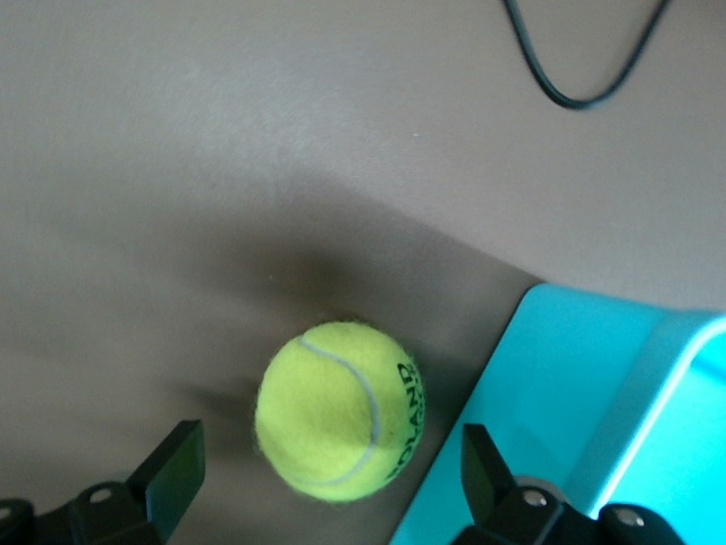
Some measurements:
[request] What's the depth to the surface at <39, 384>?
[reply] 19 centimetres
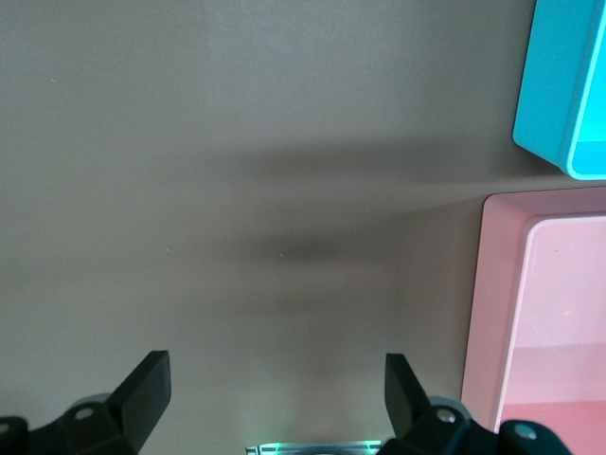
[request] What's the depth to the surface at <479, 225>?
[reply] 39 centimetres
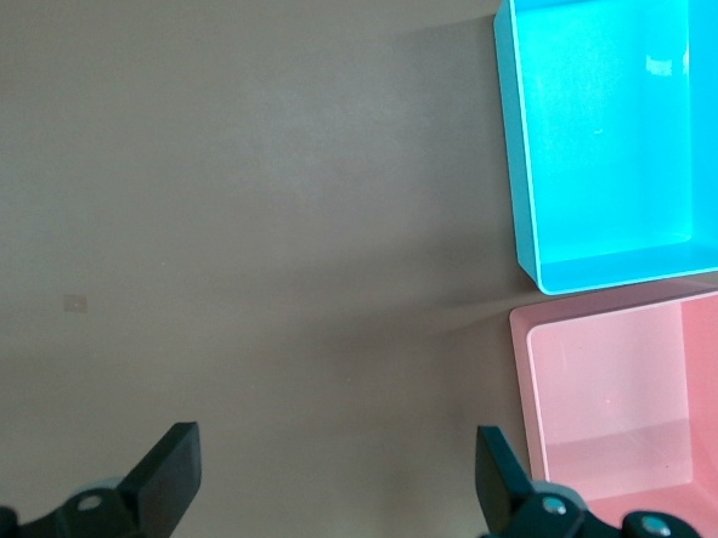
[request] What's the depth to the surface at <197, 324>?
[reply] 61 centimetres
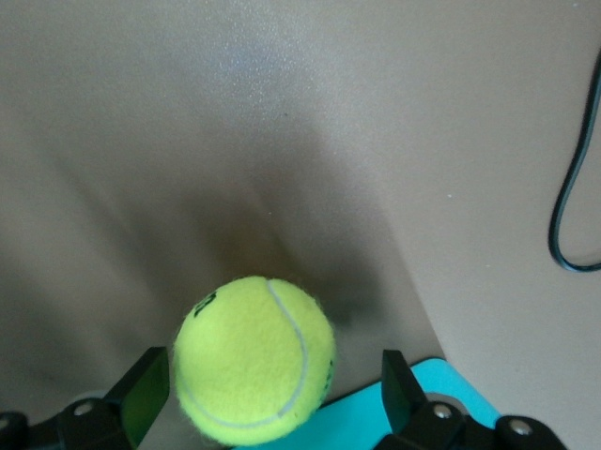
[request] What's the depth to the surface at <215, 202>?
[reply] 17 centimetres
